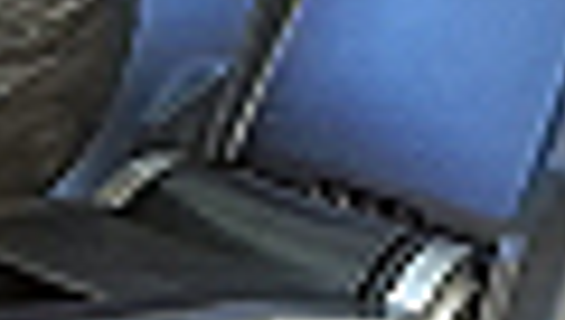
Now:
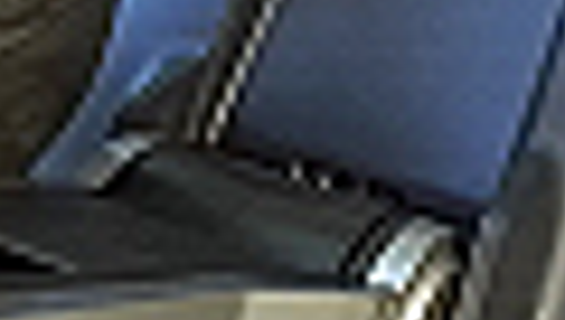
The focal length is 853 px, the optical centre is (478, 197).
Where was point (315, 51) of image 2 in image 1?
[334, 70]
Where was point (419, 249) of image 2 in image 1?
[437, 271]
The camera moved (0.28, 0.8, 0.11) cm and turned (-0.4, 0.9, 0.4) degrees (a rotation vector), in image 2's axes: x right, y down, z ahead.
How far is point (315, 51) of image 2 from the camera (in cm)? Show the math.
Match in image 1: (334, 70)
Lens distortion: small
Without the rotation = (334, 70) rotated by (0.4, -0.9, -0.4) degrees = (319, 65)
Disparity in y = 65 − 51 = 14 px
Pixels from centre = 65 − 197 = -132 px
Depth = (focal length × move down − pixels from centre × move ahead) ÷ disparity = (853 × 0.8 − (-132) × 0.11) ÷ 14 = (682.4 − (-14.52)) ÷ 14 = 696.92 ÷ 14 = 49.8 cm
